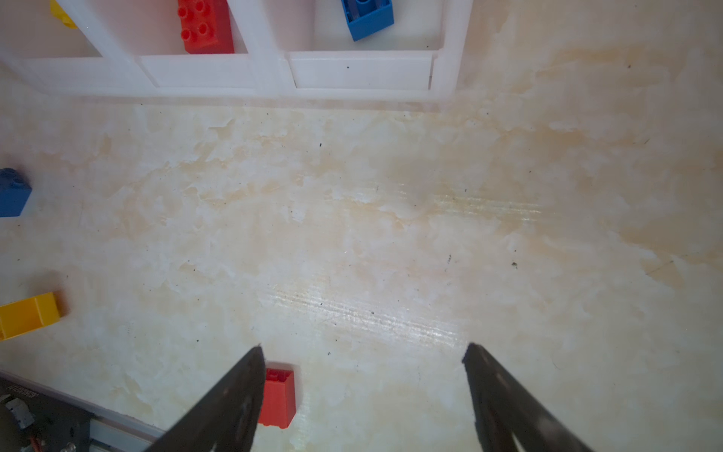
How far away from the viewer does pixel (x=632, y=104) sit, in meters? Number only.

0.165

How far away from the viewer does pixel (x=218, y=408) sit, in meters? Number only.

0.066

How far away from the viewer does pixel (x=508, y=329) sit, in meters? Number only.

0.190

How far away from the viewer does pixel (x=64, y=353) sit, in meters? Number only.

0.291

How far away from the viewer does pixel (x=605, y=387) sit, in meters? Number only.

0.179

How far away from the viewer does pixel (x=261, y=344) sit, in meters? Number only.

0.236

